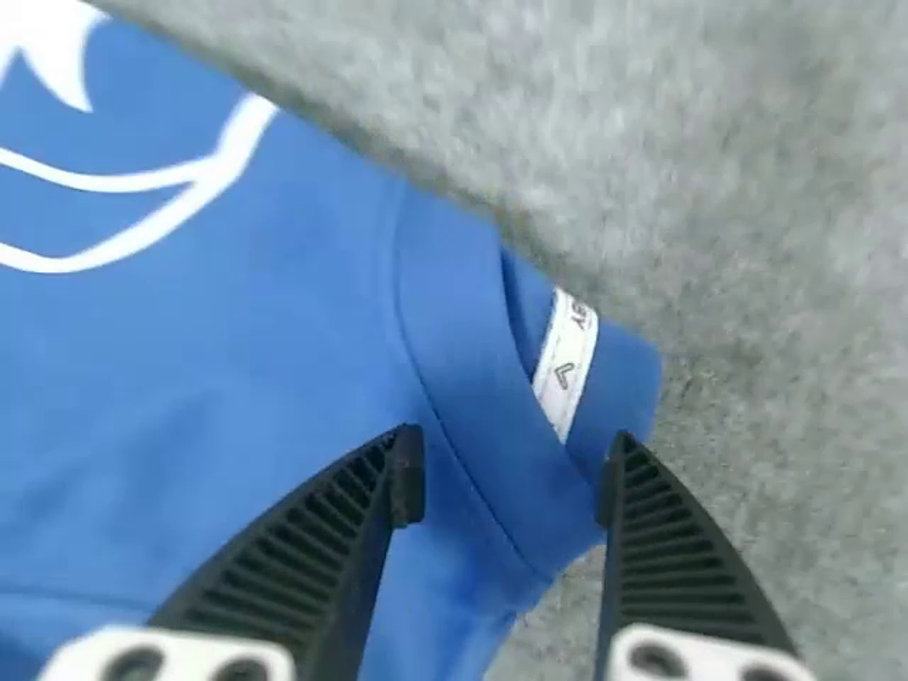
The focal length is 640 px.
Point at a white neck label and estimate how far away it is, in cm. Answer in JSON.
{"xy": [565, 361], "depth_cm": 13.6}
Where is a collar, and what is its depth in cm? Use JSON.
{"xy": [454, 328], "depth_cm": 13.4}
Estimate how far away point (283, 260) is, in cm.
13.3
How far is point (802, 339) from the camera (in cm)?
16.0
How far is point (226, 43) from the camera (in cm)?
14.3
